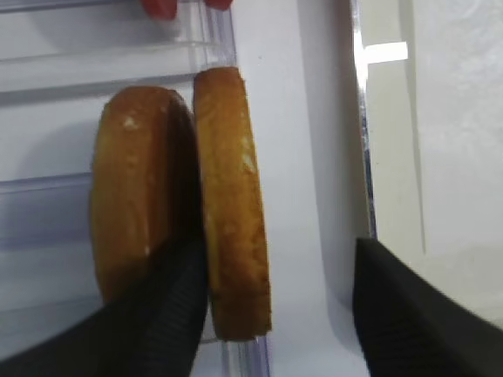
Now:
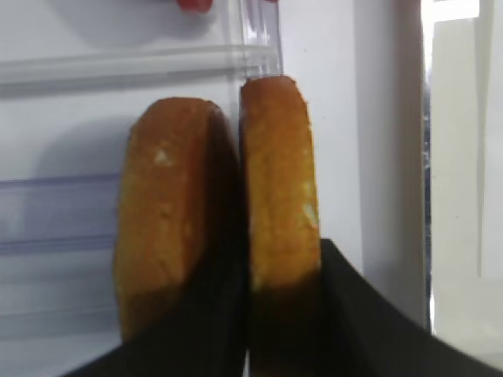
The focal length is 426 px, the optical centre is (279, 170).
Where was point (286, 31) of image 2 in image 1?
[242, 42]
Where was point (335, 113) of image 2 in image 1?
[288, 111]
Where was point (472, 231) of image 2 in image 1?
[414, 211]
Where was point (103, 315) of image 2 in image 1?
[81, 307]
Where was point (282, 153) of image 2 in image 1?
[226, 114]
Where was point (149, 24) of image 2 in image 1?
[122, 39]
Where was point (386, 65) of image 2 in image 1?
[330, 69]
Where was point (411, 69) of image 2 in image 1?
[351, 71]
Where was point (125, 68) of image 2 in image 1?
[101, 77]
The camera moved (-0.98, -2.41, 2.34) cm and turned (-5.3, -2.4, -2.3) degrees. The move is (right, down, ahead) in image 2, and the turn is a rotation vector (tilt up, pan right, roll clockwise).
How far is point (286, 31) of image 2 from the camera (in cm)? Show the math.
Same point in image 1: (242, 42)
Lens distortion: small
With the camera's turn undone = (242, 42) rotated by (5.3, 2.4, 2.3) degrees = (265, -3)
Disparity in y = -3 - 31 = -34 px
Pixels from centre = -3 - 170 = -173 px
Depth = (focal length * move down - pixels from centre * move ahead) / disparity = (426 * (-2.41) - (-173) * 2.34) / (-34) = (-1026.66 - (-404.82)) / (-34) = -621.84 / (-34) = 18.3 cm
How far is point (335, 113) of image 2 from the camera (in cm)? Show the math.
Same point in image 1: (288, 111)
Lens distortion: small
With the camera's turn undone = (288, 111) rotated by (5.3, 2.4, 2.3) degrees = (309, 71)
Disparity in y = 71 - 113 = -42 px
Pixels from centre = 71 - 170 = -99 px
Depth = (focal length * move down - pixels from centre * move ahead) / disparity = (426 * (-2.41) - (-99) * 2.34) / (-42) = (-1026.66 - (-231.66)) / (-42) = -795 / (-42) = 18.9 cm
